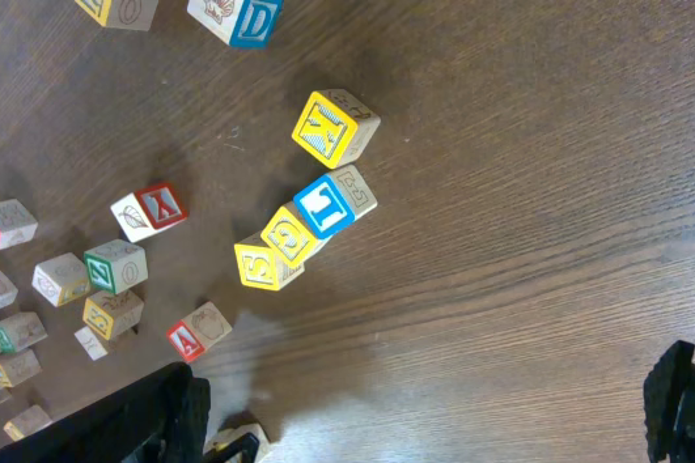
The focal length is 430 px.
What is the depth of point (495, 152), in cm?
22.6
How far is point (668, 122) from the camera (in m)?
0.194
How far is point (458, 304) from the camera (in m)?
0.267
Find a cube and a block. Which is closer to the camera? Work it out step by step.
Cube: pixel (149, 211), depth ≈ 29.8 cm
Block: pixel (12, 221), depth ≈ 37.9 cm
Depths: 29.8 < 37.9
Answer: cube
